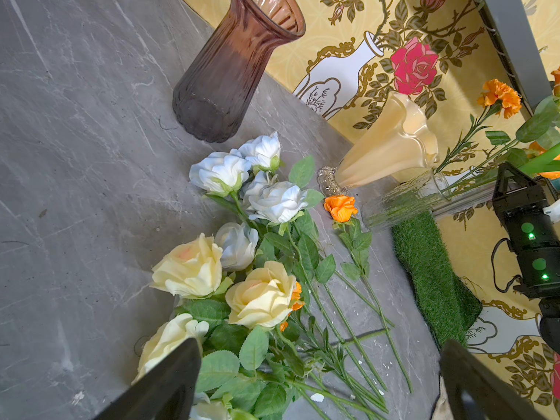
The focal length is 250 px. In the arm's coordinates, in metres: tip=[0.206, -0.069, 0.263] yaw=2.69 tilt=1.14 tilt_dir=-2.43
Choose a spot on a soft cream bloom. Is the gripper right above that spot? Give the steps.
Soft cream bloom: at (188, 271)
Spot straight below the gripper: (158, 359)
Offset right in the image ≈ -0.011 m (measured parallel to the ground, though from here the point appears right of the landing spot)
Offset up in the image ≈ 0.070 m
Image right, in the arm's axes = (cos(yaw), sin(yaw)) = (cos(2.69), sin(2.69)) = (-0.900, 0.436)
Image up, in the arm's axes = (-sin(yaw), cos(yaw)) = (-0.436, -0.900)
Move = offset right × image right + offset up × image up = -0.011 × (-0.900, 0.436) + 0.070 × (-0.436, -0.900) = (-0.021, -0.068) m
Goal = tip + move = (0.206, -0.069) + (-0.021, -0.068) = (0.185, -0.137) m
Distance to move = √((-0.021)² + (-0.068)²) = 0.071 m
Lined up (within 0.02 m)? 0.071 ≥ 0.02, so no
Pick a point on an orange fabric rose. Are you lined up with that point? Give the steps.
Orange fabric rose: at (340, 207)
Spot straight below the gripper: (158, 359)
Offset right in the image ≈ 0.268 m
Offset up in the image ≈ 0.271 m
Image right, in the arm's axes = (cos(yaw), sin(yaw)) = (cos(2.69), sin(2.69)) = (-0.900, 0.436)
Image up, in the arm's axes = (-sin(yaw), cos(yaw)) = (-0.436, -0.900)
Move = offset right × image right + offset up × image up = 0.268 × (-0.900, 0.436) + 0.271 × (-0.436, -0.900) = (-0.359, -0.127) m
Goal = tip + move = (0.206, -0.069) + (-0.359, -0.127) = (-0.153, -0.196) m
Distance to move = √((-0.359)² + (-0.127)²) = 0.381 m
Lined up (within 0.02 m)? 0.381 ≥ 0.02, so no
